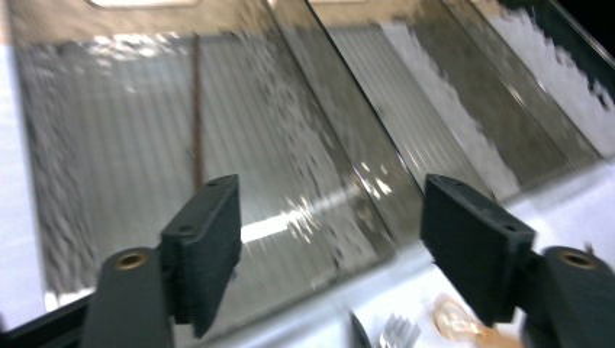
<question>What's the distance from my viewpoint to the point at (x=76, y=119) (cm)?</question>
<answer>22.9 centimeters</answer>
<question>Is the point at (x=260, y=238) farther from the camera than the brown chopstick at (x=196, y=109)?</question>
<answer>No</answer>
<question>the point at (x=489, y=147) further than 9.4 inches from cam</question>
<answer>Yes</answer>
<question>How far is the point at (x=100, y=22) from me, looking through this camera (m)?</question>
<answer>0.262 meters</answer>
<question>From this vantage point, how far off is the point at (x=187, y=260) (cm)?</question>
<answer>6.4 centimeters</answer>
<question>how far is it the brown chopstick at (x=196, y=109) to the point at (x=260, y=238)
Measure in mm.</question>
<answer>121 millimeters</answer>
